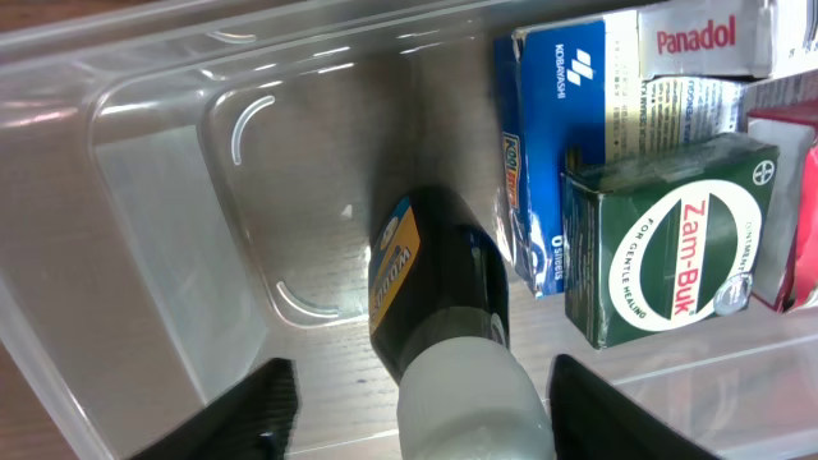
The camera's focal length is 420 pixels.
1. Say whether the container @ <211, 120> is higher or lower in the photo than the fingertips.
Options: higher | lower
higher
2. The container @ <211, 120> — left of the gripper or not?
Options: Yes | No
Yes
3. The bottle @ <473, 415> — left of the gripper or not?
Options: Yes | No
No
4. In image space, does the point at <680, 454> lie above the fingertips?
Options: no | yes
no
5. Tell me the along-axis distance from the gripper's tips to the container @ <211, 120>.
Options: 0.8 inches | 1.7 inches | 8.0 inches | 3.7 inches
3.7 inches
